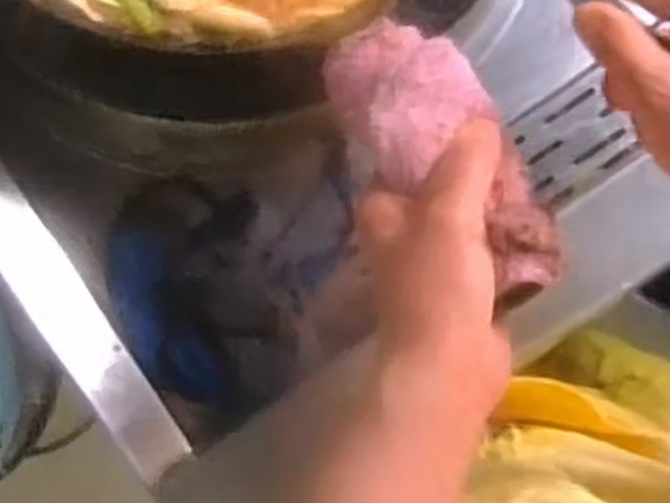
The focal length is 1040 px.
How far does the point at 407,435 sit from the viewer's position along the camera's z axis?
45.5 centimetres

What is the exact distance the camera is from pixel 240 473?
642 mm

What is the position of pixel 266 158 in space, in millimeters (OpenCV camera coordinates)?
(-49, -63, 698)

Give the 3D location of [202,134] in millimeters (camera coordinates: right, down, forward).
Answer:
(-93, -80, 700)

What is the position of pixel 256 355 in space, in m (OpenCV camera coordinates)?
(-0.053, 0.065, 0.670)

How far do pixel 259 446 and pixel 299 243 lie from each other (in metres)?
0.137

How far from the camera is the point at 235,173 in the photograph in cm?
70.1

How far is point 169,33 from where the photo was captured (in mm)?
576

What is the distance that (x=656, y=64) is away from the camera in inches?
17.79

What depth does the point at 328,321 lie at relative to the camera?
27.49 inches

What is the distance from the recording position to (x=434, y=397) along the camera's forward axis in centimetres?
45.7

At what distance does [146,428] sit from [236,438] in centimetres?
6.5

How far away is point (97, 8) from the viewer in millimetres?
570

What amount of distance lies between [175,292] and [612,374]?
1.171 feet

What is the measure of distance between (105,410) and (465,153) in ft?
0.999

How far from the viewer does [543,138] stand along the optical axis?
2.401 ft
